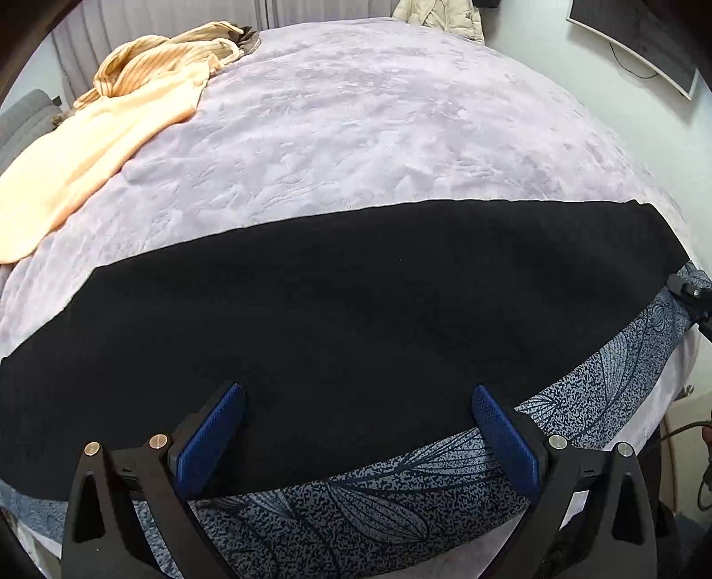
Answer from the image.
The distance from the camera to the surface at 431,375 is 10.7 cm.
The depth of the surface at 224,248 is 13.2 cm.
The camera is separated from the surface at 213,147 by 22.5 cm.
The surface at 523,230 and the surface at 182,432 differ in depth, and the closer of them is the surface at 182,432.
